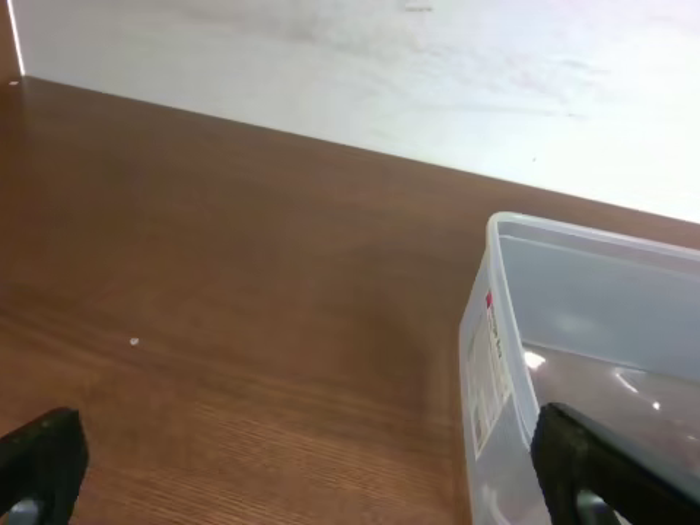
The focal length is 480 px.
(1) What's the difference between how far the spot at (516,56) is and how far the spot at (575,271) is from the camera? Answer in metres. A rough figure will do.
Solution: The spot at (516,56) is 0.21 meters farther back.
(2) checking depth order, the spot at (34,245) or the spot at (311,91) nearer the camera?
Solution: The nearer one is the spot at (34,245).
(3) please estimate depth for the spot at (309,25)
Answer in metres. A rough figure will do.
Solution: Somewhere near 0.55 meters.
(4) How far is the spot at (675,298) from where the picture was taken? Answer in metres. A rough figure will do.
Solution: Depth: 0.33 meters.
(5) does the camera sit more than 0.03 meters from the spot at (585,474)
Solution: Yep
